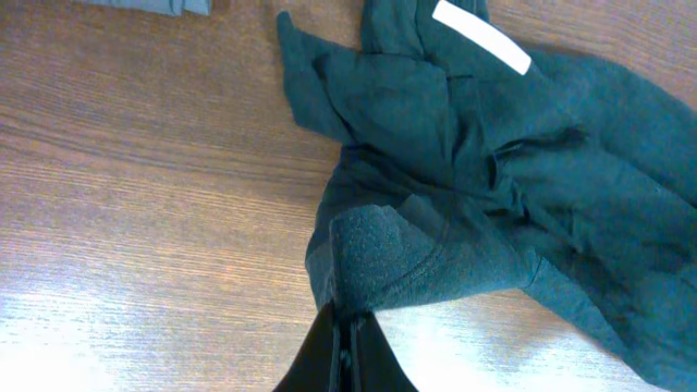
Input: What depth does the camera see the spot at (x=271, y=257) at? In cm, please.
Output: 28.3 centimetres
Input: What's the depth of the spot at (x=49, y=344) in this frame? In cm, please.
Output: 25.6 centimetres
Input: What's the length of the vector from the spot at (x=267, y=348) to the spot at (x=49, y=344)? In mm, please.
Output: 156 millimetres
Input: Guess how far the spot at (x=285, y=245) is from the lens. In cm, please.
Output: 28.5 centimetres
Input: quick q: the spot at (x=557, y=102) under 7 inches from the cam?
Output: No
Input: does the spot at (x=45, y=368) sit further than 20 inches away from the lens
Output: No
